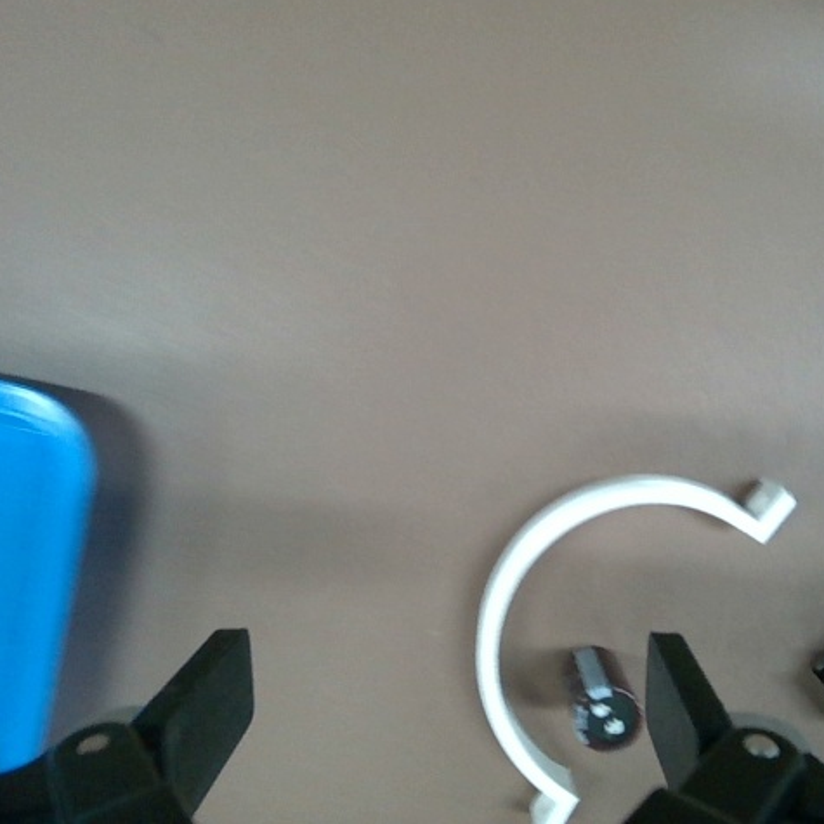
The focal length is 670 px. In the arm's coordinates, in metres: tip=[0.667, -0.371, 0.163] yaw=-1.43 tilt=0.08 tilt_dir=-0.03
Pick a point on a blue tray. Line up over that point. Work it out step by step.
Blue tray: pixel (13, 469)
Spot straight below the gripper: (466, 541)
Gap right in the picture: about -0.219 m
Gap up in the picture: about 0.039 m
Picture right, in the arm's axes = (cos(yaw), sin(yaw)) = (cos(-1.43), sin(-1.43)) = (0.140, -0.990)
Picture up, in the arm's axes = (-sin(yaw), cos(yaw)) = (0.990, 0.140)
Move = gap right * picture right + gap up * picture up = -0.219 * (0.140, -0.990) + 0.039 * (0.990, 0.140) = (0.008, 0.222) m
Goal = tip + move = (0.667, -0.371) + (0.008, 0.222) = (0.675, -0.149) m
Length of the move = sqrt(0.008^2 + 0.222^2) = 0.222 m
Lined up to begin with (within 0.02 m)? 0.222 >= 0.02, so no
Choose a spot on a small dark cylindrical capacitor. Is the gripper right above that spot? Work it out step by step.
Small dark cylindrical capacitor: pixel (608, 715)
Spot straight below the gripper: (466, 541)
Gap right in the picture: about 0.059 m
Gap up in the picture: about -0.066 m
Picture right, in the arm's axes = (cos(yaw), sin(yaw)) = (cos(-1.43), sin(-1.43)) = (0.140, -0.990)
Picture up, in the arm's axes = (-sin(yaw), cos(yaw)) = (0.990, 0.140)
Move = gap right * picture right + gap up * picture up = 0.059 * (0.140, -0.990) + (-0.066) * (0.990, 0.140) = (-0.057, -0.068) m
Goal = tip + move = (0.667, -0.371) + (-0.057, -0.068) = (0.610, -0.439) m
Length of the move = sqrt((-0.057)^2 + (-0.068)^2) = 0.089 m
Lined up (within 0.02 m)? 0.089 >= 0.02, so no
